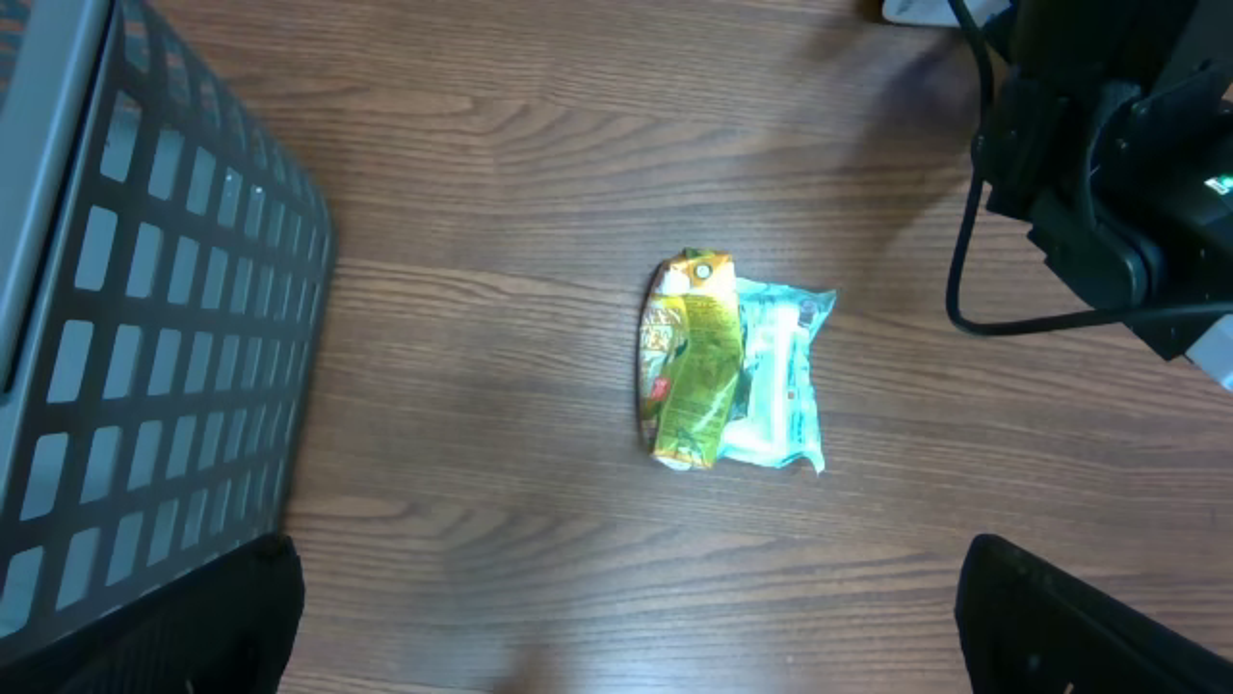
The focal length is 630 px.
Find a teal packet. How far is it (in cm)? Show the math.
Position in the image: (773, 432)
Edge pixels: (771, 466), (788, 286)
Apparent span = √((788 − 771)² + (466 − 286)²) = 181 px
True span ≈ 12.1 cm
Depth = focal length × true span / apparent span = 630 × 12.1 / 181 = 42.1 cm
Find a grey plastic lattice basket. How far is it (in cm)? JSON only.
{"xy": [168, 234], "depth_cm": 23.0}
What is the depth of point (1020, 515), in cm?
43.7
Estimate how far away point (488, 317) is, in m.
0.434
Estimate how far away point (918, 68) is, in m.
0.450
